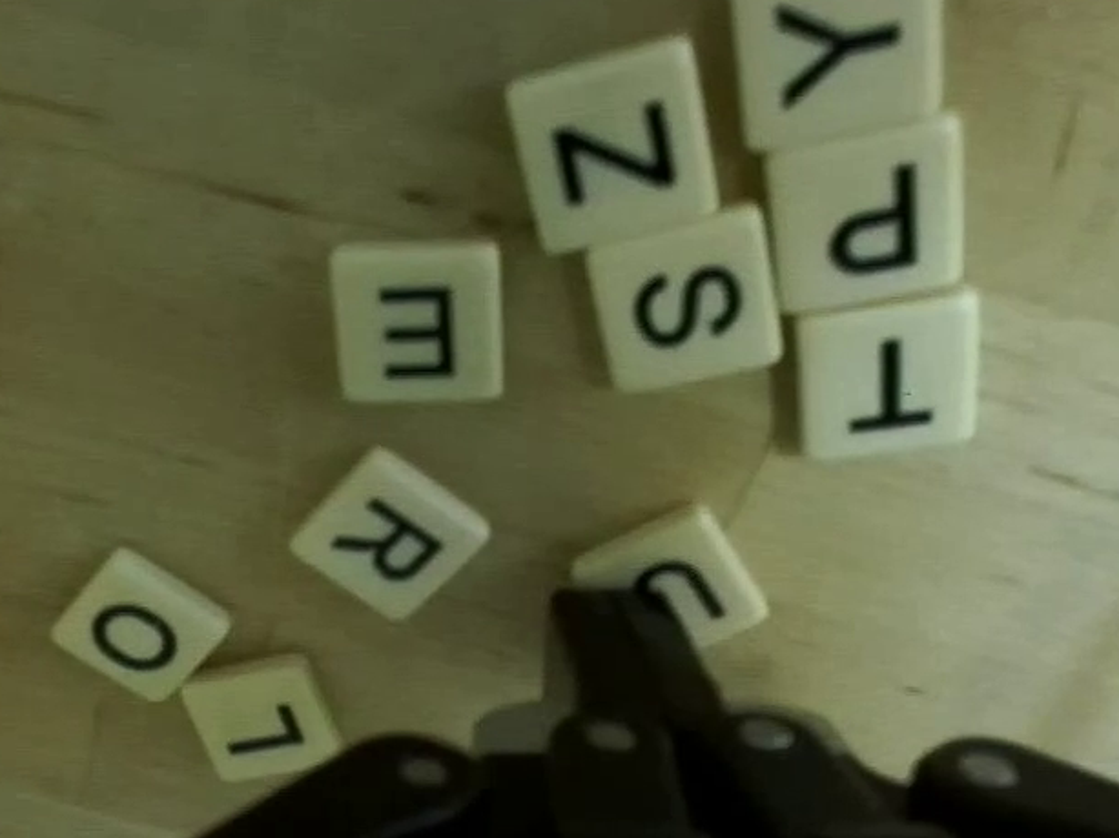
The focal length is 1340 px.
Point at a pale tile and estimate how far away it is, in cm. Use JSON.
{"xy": [687, 310], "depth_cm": 14.6}
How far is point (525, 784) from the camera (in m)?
0.129
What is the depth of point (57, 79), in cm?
14.4
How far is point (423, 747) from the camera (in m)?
0.122
